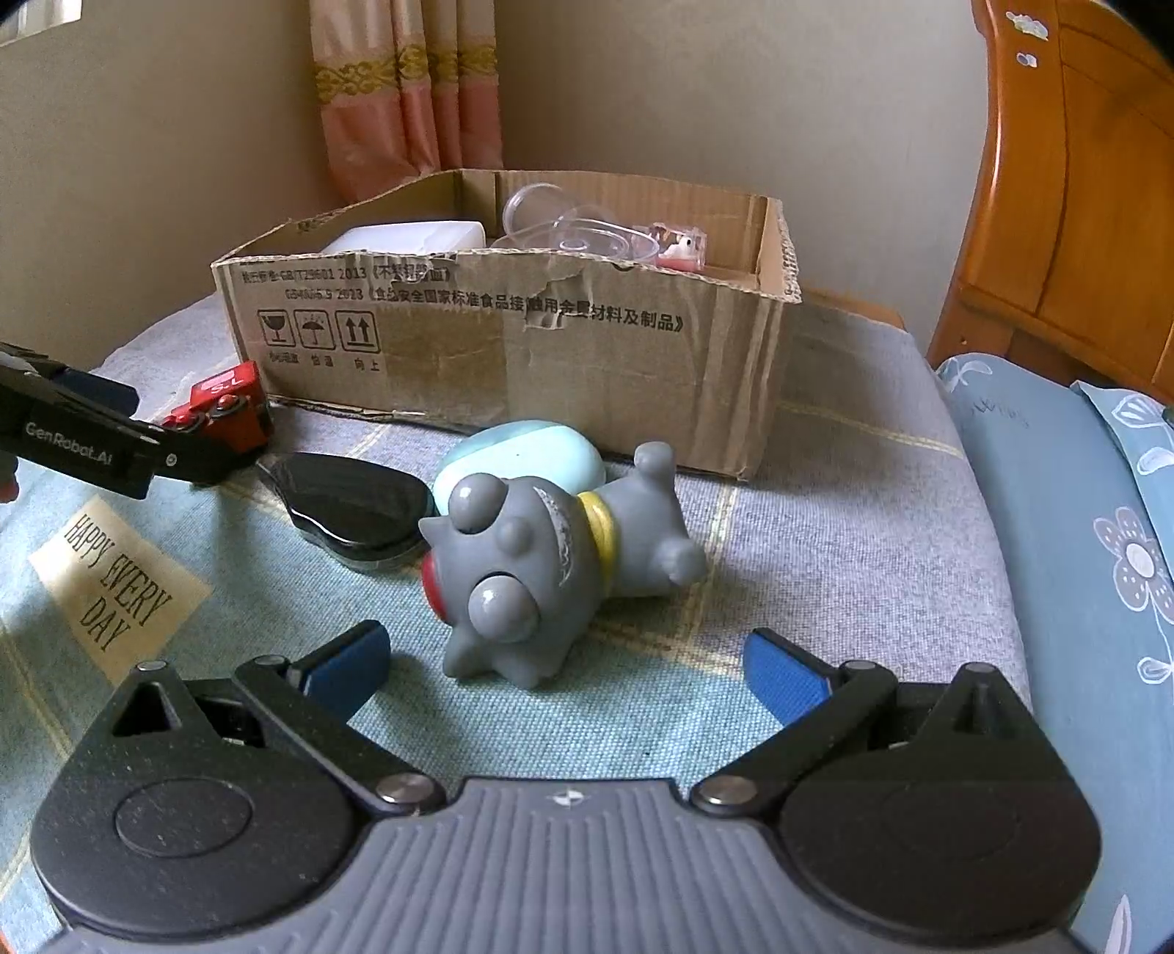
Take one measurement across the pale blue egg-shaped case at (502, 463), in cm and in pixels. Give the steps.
Physical span ~ 5.5 cm
Endpoints: (437, 474), (596, 449)
Span in the image = sqrt((596 - 437)**2 + (474 - 449)**2) = 161 px
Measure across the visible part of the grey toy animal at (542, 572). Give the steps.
Physical span ~ 7.1 cm
Endpoints: (428, 598), (693, 538)
Span in the image = sqrt((693 - 428)**2 + (598 - 538)**2) = 272 px
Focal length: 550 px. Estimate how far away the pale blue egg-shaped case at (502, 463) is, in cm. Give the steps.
Depth = focal length * physical span / span in the image = 550 * 5.5 / 161 = 18.8 cm
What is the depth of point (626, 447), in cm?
20.4
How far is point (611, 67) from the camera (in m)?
0.67
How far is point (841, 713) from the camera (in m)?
0.07
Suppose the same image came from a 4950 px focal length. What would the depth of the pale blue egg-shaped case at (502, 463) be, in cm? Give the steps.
Depth = focal length * physical span / span in the image = 4950 * 5.5 / 161 = 169.1 cm
